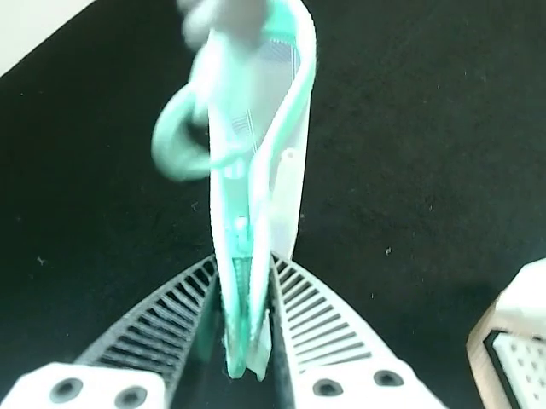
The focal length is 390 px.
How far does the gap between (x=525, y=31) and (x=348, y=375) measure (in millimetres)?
402

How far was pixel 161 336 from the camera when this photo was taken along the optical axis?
9.3cm

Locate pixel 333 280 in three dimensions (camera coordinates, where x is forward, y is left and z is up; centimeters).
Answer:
(30.2, -5.5, -6.3)

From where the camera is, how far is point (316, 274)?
303 millimetres

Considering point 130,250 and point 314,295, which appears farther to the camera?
point 130,250

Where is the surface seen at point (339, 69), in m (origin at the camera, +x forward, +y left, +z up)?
(0.349, -0.068, 0.117)

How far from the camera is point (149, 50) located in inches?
14.51

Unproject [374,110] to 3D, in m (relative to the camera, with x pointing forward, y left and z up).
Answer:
(0.337, -0.096, 0.077)

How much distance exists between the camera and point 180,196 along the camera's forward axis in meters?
0.327

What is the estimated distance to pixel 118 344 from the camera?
88 mm

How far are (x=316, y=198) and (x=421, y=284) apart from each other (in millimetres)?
103

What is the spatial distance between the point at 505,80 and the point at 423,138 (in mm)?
93

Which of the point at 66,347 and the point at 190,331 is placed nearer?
the point at 190,331

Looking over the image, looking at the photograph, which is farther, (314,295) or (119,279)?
(119,279)

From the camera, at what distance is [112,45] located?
1.224 ft

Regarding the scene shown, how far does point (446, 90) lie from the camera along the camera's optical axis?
33.9 centimetres

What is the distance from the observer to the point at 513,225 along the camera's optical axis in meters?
0.307

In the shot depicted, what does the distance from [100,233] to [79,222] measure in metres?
0.022

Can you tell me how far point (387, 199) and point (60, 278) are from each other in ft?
0.902

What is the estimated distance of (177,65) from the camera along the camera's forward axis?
36.2 cm

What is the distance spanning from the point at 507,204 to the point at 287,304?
0.279 meters
